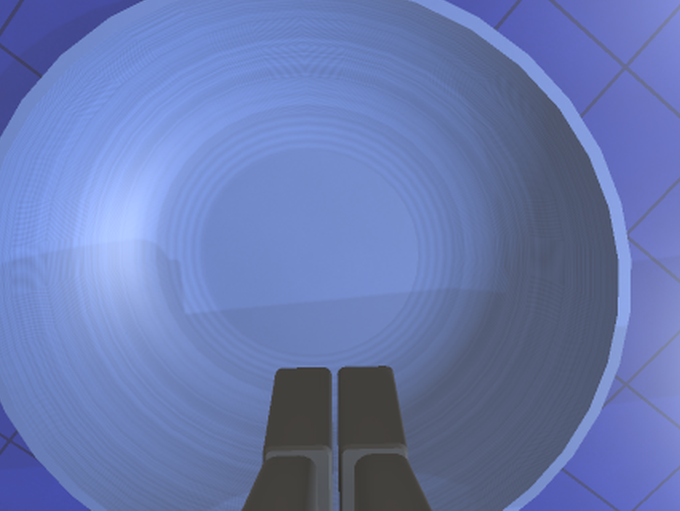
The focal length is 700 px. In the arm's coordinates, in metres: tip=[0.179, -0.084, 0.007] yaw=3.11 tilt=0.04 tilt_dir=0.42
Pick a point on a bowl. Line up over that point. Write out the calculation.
Bowl: pixel (296, 241)
Spot straight below the gripper: (342, 257)
Gap right in the picture ≈ -0.014 m
Gap up in the picture ≈ 0.006 m
Picture right, in the arm's axes = (cos(yaw), sin(yaw)) = (cos(3.11), sin(3.11)) = (-1.000, 0.032)
Picture up, in the arm's axes = (-sin(yaw), cos(yaw)) = (-0.032, -1.000)
Move = gap right × picture right + gap up × picture up = -0.014 × (-1.000, 0.032) + 0.006 × (-0.032, -1.000) = (0.014, -0.006) m
Goal = tip + move = (0.179, -0.084) + (0.014, -0.006) = (0.193, -0.090) m
Distance to move = √(0.014² + (-0.006)²) = 0.015 m
Already lined up (within 0.02 m)? 0.015 < 0.02, so yes
